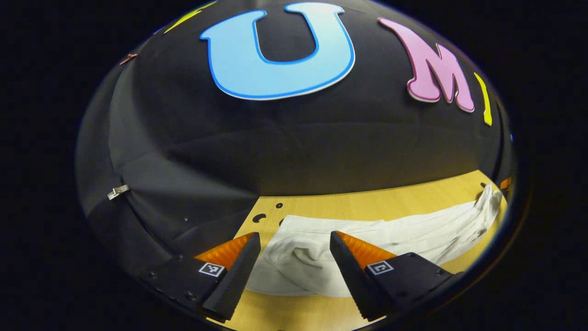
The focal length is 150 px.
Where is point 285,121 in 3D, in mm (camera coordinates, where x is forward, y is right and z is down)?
(286, -16, -110)

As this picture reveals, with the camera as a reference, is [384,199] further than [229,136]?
Yes

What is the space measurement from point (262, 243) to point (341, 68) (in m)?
0.460

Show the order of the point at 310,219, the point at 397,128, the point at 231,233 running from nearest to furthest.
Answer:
the point at 397,128 < the point at 310,219 < the point at 231,233

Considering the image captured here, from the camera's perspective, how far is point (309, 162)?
1.180 feet

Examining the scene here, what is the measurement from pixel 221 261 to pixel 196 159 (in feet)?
1.336

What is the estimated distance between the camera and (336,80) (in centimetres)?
21.4

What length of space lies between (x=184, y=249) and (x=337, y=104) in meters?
0.774

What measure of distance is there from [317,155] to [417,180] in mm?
361

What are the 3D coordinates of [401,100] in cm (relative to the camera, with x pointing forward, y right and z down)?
(21.0, 22.3, -15.9)

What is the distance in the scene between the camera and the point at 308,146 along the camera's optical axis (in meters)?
0.324

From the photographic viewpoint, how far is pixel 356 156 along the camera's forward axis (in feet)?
1.069

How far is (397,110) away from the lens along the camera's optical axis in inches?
8.96

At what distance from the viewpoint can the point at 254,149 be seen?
34.5cm

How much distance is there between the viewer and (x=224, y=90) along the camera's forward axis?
23.8 centimetres

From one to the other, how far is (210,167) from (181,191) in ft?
0.557

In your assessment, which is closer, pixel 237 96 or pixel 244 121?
pixel 237 96

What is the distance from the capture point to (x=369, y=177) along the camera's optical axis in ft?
1.214

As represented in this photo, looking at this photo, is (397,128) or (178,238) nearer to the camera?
(397,128)

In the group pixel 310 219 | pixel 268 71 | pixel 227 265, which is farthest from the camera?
pixel 310 219

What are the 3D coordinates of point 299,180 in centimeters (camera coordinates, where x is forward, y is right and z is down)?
(41.9, 1.8, 4.0)

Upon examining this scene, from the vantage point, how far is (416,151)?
280mm

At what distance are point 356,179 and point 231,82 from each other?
0.409 m
